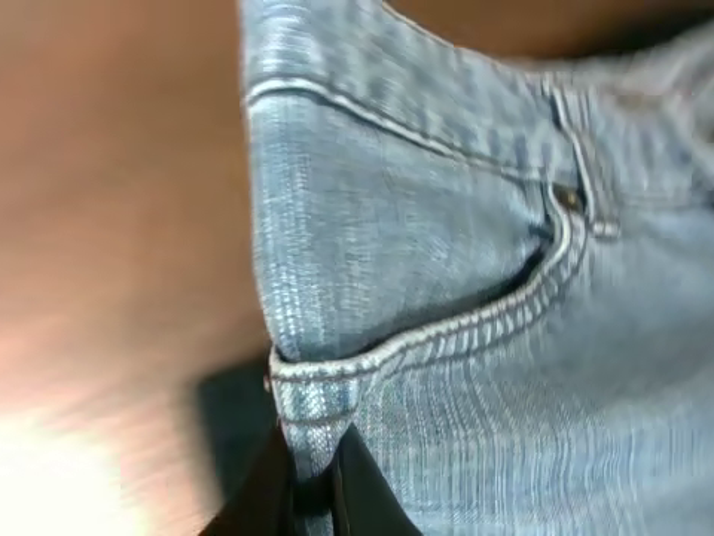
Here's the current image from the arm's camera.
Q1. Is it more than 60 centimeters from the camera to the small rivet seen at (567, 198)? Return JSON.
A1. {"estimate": false}

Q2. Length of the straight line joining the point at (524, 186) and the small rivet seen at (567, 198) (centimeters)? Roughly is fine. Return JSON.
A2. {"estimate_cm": 3}

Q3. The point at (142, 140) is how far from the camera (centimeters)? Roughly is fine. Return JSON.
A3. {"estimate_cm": 28}

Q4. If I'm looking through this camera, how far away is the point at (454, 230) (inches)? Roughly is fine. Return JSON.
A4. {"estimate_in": 11}

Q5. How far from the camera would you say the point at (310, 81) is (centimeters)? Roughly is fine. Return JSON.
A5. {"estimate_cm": 28}

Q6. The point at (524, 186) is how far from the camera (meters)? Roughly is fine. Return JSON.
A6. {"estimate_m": 0.30}

